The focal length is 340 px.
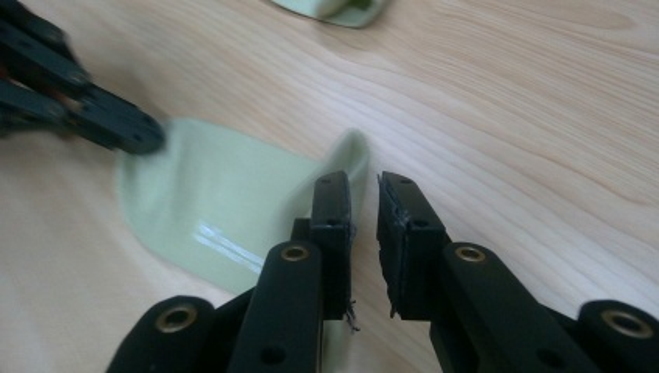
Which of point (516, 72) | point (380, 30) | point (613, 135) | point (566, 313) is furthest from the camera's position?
point (380, 30)

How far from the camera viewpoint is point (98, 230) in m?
0.186

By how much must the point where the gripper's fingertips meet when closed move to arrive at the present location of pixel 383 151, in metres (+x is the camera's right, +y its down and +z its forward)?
(0.020, -0.025, 0.065)

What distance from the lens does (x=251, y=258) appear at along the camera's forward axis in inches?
6.50

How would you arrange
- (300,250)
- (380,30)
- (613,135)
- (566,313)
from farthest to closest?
(380,30) → (613,135) → (566,313) → (300,250)

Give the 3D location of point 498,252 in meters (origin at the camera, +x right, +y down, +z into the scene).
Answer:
(0.075, 0.030, 0.150)

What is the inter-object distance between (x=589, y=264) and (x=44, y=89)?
0.269m

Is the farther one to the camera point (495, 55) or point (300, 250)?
point (495, 55)

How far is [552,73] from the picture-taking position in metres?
0.180

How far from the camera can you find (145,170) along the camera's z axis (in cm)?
19.6

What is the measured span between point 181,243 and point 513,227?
16.2 cm

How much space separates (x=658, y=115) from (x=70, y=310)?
0.307 metres

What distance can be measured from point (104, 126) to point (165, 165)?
0.036 m

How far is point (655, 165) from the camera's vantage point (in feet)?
0.504

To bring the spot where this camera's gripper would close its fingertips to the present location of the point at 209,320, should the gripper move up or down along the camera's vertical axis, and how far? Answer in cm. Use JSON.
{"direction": "down", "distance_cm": 1.7}

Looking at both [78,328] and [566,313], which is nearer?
[566,313]

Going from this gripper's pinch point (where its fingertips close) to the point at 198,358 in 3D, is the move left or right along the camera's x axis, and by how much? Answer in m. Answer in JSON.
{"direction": "left", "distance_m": 0.029}

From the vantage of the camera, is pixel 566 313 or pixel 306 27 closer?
pixel 566 313

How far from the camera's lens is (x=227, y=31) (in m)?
0.230

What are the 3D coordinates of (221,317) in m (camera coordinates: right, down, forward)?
(-0.020, 0.025, 0.063)

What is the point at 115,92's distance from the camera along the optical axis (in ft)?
0.736

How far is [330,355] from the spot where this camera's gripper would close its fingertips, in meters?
0.073

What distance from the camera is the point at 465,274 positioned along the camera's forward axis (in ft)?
0.212

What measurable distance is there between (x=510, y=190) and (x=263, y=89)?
0.147 metres

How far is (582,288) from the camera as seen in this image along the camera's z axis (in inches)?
5.49

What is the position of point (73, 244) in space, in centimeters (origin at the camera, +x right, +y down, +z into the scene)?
(-14.1, 3.2, 18.5)

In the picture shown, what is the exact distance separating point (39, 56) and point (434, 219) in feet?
0.638
